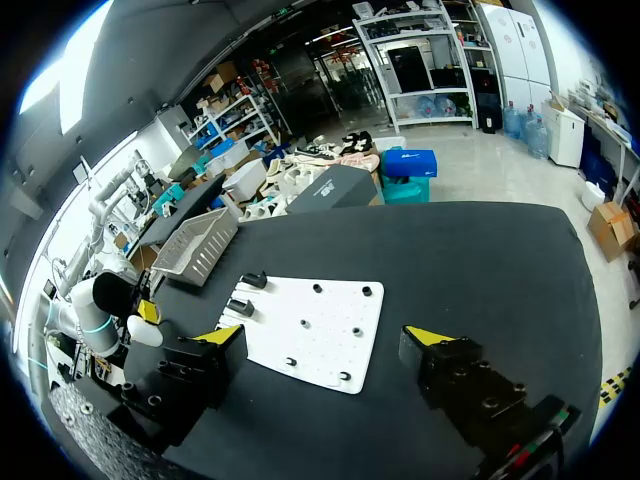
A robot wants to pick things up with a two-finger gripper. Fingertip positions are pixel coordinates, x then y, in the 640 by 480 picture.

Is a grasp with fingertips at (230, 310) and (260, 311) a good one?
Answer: Yes

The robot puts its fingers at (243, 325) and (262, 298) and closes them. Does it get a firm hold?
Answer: Yes

